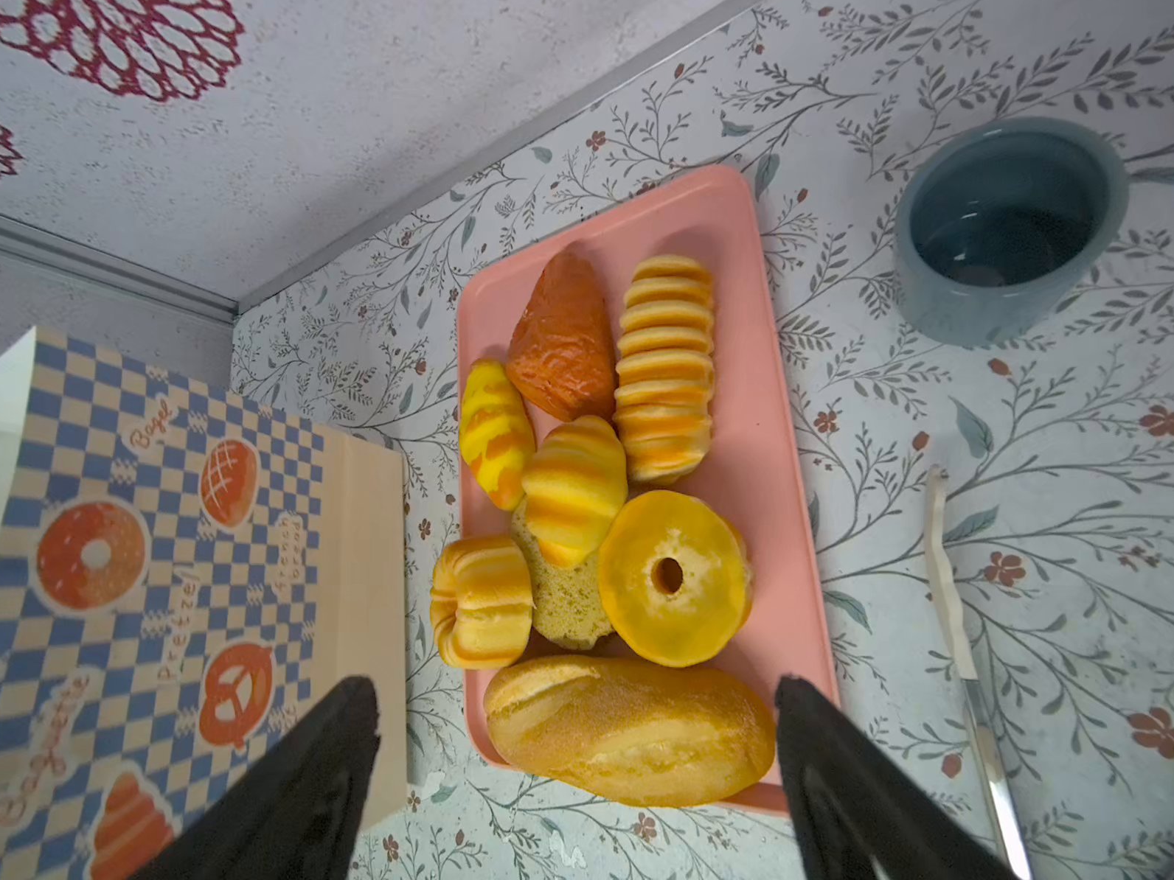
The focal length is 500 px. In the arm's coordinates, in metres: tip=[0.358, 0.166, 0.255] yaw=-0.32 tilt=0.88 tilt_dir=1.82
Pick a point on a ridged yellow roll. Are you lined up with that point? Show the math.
Ridged yellow roll: pixel (495, 430)
Going straight down, the gripper lands at: (794, 603)
Error right in the picture: about -0.198 m
Error up in the picture: about 0.115 m
Picture right, in the arm's axes = (cos(yaw), sin(yaw)) = (cos(-0.32), sin(-0.32)) = (0.949, -0.315)
Picture up, in the arm's axes = (-sin(yaw), cos(yaw)) = (0.315, 0.949)
Move = error right * picture right + error up * picture up = -0.198 * (0.949, -0.315) + 0.115 * (0.315, 0.949) = (-0.152, 0.172) m
Target = tip + move = (0.358, 0.166) + (-0.152, 0.172) = (0.206, 0.338) m
Length of the move = sqrt((-0.152)^2 + 0.172^2) = 0.230 m
Lined up (within 0.02 m)? 0.230 >= 0.02, so no
